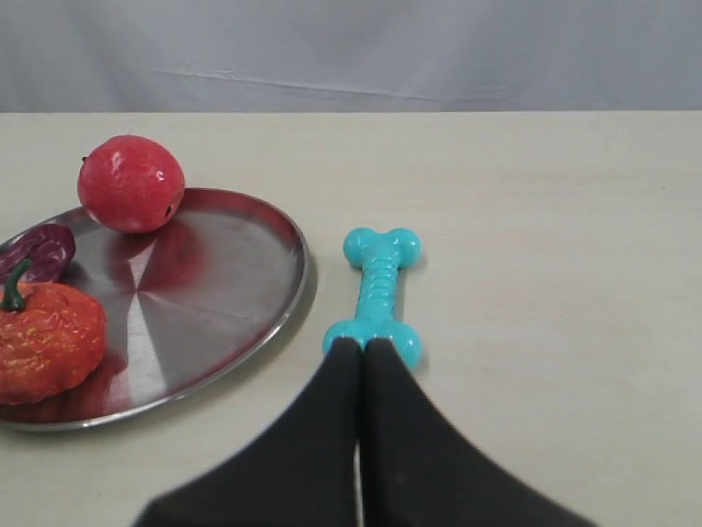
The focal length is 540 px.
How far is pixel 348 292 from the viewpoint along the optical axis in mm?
405

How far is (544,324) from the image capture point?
1.203 ft

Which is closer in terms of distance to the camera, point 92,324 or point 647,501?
point 647,501

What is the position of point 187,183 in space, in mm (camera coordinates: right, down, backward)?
(-168, -58, -559)

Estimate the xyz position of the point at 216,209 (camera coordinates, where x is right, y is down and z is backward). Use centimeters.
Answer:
(-12.0, -2.8, -49.0)

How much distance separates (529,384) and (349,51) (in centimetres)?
78.6

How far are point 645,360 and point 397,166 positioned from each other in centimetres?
30.1

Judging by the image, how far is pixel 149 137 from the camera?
0.66 m

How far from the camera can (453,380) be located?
332 mm

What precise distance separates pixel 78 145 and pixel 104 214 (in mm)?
262

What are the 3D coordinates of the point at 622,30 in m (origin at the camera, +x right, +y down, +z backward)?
(0.449, -0.346, -0.900)

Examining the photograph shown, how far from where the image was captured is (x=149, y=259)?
0.45 m

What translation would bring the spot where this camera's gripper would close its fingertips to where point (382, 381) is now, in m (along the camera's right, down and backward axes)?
(0.004, -0.009, 0.025)

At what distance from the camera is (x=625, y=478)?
0.28 m

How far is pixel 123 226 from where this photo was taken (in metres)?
0.45

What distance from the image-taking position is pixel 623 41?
35.82 inches

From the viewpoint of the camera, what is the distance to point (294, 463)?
0.07m

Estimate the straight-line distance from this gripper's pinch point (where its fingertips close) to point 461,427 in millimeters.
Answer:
208

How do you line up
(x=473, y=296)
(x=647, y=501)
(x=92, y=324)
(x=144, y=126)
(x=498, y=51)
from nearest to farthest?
1. (x=647, y=501)
2. (x=92, y=324)
3. (x=473, y=296)
4. (x=144, y=126)
5. (x=498, y=51)

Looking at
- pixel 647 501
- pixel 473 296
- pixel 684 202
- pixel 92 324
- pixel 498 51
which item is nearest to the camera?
pixel 647 501

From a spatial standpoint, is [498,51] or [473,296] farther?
[498,51]

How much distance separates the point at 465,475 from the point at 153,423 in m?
0.30

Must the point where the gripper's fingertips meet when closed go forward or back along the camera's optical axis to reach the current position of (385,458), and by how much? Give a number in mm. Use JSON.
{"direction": "back", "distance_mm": 48}

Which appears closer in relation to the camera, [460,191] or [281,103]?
[460,191]

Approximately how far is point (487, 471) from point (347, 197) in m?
0.46

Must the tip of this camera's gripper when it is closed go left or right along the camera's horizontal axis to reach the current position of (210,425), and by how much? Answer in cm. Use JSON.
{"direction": "left", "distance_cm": 8.3}

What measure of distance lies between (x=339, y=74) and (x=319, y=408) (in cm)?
97.7
